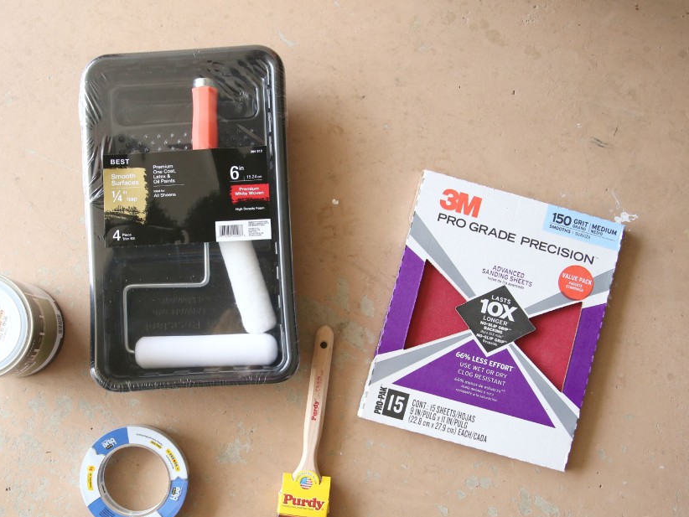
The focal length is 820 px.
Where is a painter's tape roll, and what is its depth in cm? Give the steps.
Position in the image: (106, 498)
Endpoints: (93, 515), (175, 443)
Apparent size = √((175 - 93)² + (515 - 443)²) = 109 px
Physical size ≈ 12.0 cm
Distance = focal length × physical size / apparent size = 820 × 12.0 / 109 = 90.3 cm
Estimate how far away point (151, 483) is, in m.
0.924
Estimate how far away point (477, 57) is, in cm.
93.0
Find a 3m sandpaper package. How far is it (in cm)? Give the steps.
Position in the image: (493, 320)
Endpoints: (464, 443), (520, 196)
Apparent size = √((520 - 464)² + (443 - 196)²) = 253 px
Physical size ≈ 28.1 cm
Distance = focal length × physical size / apparent size = 820 × 28.1 / 253 = 91.1 cm
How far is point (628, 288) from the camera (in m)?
0.928
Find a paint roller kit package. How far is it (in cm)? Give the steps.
Position in the image: (188, 219)
Endpoints: (180, 52), (195, 385)
Apparent size = √((195 - 180)² + (385 - 52)²) = 333 px
Physical size ≈ 34.9 cm
Distance = focal length × physical size / apparent size = 820 × 34.9 / 333 = 85.9 cm
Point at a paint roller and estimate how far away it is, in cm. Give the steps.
Position in the image: (238, 281)
Endpoints: (210, 80), (215, 364)
Apparent size = √((215 - 210)² + (364 - 80)²) = 284 px
Physical size ≈ 29.5 cm
Distance = focal length × physical size / apparent size = 820 × 29.5 / 284 = 85.2 cm
